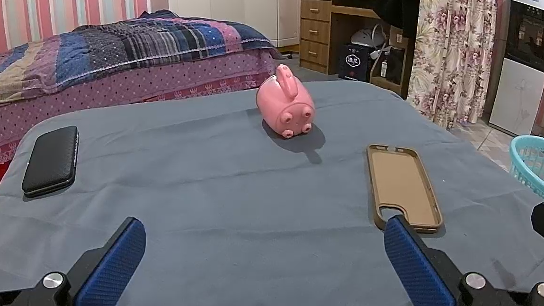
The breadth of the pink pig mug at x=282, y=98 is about 9.8 centimeters.
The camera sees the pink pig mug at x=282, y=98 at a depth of 40.3 centimeters.
